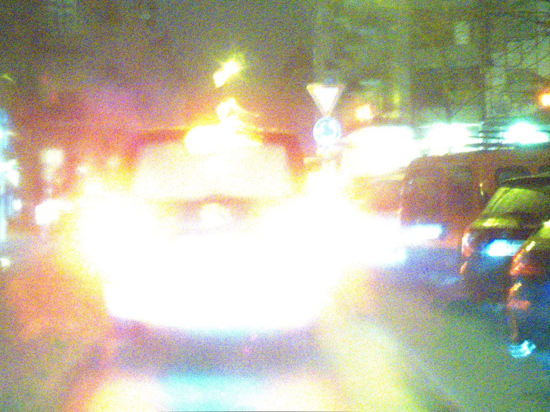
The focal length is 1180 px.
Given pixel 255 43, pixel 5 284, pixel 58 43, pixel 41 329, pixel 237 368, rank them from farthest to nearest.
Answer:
pixel 58 43, pixel 255 43, pixel 5 284, pixel 41 329, pixel 237 368

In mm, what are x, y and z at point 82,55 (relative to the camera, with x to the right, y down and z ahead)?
(-9996, -7765, 60961)

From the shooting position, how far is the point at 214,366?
969 cm

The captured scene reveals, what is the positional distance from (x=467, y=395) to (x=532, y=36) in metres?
45.5

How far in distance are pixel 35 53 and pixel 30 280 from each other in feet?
143

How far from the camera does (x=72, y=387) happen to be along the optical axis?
8656 mm

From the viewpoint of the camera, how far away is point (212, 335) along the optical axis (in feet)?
32.2

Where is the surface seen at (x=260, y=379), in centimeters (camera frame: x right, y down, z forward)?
(-12, 136, 927)

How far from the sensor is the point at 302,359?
32.4ft

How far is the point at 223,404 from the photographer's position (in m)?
7.94

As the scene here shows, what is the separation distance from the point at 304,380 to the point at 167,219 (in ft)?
5.95

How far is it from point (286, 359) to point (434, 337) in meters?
1.92

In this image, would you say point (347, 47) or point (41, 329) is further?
point (347, 47)

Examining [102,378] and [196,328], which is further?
[196,328]

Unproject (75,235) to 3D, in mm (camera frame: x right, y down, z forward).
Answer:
(-5193, 766, 30632)

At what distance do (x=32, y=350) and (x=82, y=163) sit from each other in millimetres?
51843

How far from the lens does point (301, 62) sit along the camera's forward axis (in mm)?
26510

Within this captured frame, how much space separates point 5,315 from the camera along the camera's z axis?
1320 centimetres

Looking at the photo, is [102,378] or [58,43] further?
[58,43]

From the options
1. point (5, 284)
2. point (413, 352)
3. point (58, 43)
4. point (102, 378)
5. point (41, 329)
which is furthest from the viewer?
point (58, 43)

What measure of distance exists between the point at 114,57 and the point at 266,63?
4975cm

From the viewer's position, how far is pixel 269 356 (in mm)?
9986

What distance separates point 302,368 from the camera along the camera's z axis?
9654 mm
